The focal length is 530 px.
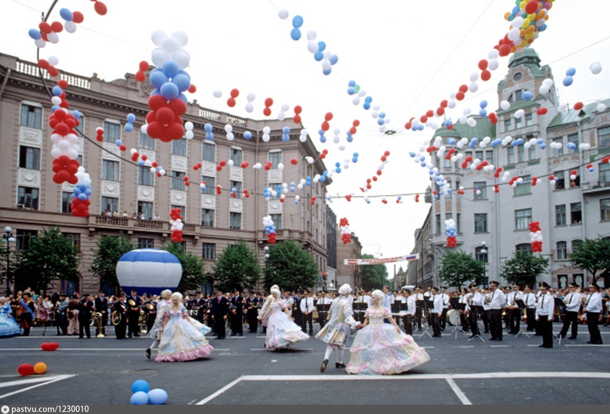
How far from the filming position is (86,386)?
9.93m

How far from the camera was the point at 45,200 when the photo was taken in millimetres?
38312

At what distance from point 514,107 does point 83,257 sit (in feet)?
132

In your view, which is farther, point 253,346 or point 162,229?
point 162,229

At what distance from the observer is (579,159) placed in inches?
1843

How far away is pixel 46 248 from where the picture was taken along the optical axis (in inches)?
1315

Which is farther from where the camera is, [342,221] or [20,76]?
[20,76]

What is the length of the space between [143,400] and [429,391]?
4.61 metres

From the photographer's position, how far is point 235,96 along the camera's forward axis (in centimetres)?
1415

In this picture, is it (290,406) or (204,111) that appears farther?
(204,111)

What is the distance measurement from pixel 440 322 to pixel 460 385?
50.3 ft

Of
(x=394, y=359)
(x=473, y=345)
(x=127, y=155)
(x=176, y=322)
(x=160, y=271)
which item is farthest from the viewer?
(x=127, y=155)

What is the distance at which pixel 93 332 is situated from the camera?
25.5 metres

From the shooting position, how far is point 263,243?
164ft

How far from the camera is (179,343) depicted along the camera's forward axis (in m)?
13.8

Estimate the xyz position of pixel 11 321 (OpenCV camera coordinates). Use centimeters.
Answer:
(-1083, 423, 1964)

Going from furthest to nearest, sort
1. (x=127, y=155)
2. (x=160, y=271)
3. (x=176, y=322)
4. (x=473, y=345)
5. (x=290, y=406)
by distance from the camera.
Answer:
(x=127, y=155)
(x=160, y=271)
(x=473, y=345)
(x=176, y=322)
(x=290, y=406)

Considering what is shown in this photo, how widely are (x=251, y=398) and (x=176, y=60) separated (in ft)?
22.1

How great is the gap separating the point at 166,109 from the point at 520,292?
18107 millimetres

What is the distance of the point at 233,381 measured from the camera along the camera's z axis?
10297 mm

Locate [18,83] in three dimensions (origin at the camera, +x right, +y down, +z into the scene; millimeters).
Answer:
(-19807, -8523, 36719)

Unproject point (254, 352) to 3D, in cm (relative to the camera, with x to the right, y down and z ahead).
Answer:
(-151, 435, 1586)

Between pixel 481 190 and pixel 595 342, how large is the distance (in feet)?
122
